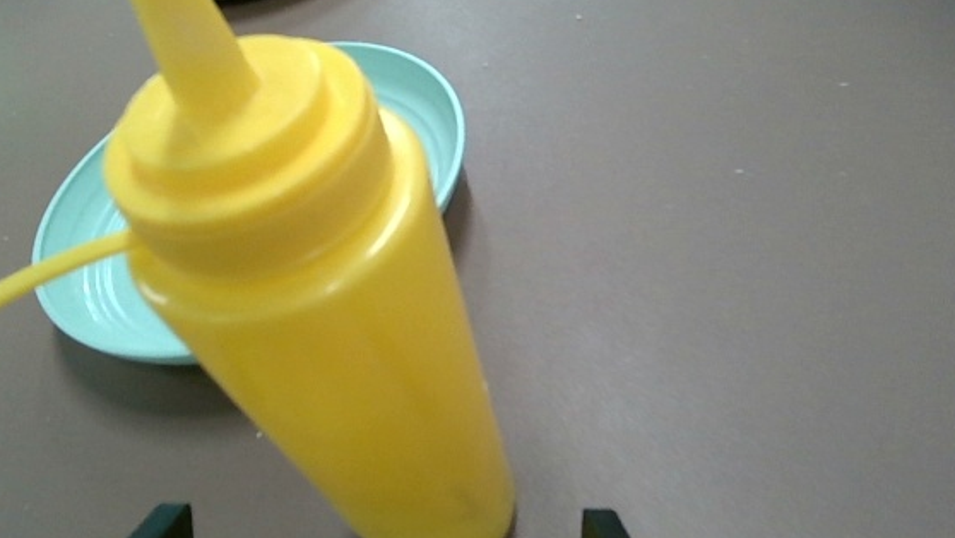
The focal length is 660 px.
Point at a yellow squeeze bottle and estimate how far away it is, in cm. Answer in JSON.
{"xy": [274, 194], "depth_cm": 7.8}
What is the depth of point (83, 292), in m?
0.280
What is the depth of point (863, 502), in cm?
17.8
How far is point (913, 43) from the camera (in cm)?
29.1
